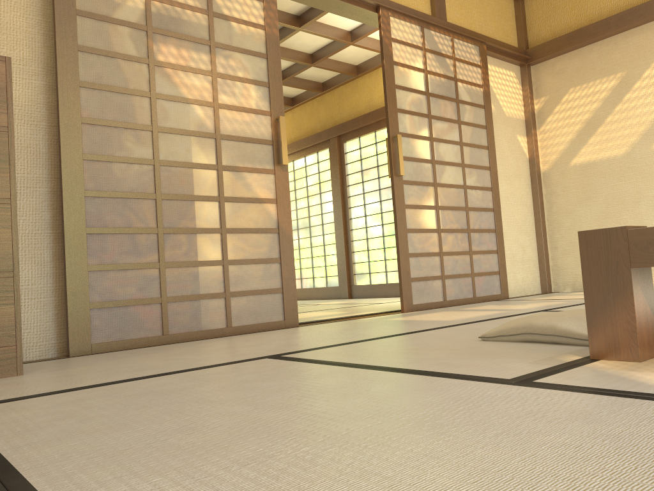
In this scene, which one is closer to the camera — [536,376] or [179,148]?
[536,376]

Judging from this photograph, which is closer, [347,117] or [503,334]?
[503,334]

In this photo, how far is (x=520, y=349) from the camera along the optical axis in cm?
182

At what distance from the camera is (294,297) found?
3.45 m

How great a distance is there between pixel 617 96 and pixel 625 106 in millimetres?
119

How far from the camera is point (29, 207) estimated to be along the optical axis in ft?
8.76

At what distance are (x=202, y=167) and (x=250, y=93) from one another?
0.59 metres

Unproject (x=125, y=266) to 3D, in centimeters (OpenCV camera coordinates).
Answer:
(-100, 10, 282)

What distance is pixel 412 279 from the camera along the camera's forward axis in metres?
4.14

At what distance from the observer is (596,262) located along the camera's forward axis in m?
1.52

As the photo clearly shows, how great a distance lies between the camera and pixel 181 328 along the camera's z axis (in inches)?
117

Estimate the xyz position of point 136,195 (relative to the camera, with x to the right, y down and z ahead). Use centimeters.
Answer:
(-97, -25, 289)

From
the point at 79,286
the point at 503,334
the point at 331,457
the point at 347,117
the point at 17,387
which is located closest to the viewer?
the point at 331,457

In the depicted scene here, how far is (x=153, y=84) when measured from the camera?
3.01 metres

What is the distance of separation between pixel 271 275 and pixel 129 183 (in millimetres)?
967

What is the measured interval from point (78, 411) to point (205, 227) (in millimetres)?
1864

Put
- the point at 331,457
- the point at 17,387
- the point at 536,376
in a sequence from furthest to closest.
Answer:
the point at 17,387, the point at 536,376, the point at 331,457

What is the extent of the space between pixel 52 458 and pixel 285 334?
80.8 inches

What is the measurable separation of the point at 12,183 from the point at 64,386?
84 cm

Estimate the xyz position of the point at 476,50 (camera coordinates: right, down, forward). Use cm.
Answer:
(130, -170, 494)

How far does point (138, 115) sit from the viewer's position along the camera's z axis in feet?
9.66

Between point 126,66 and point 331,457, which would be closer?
point 331,457

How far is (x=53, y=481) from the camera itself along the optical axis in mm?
831
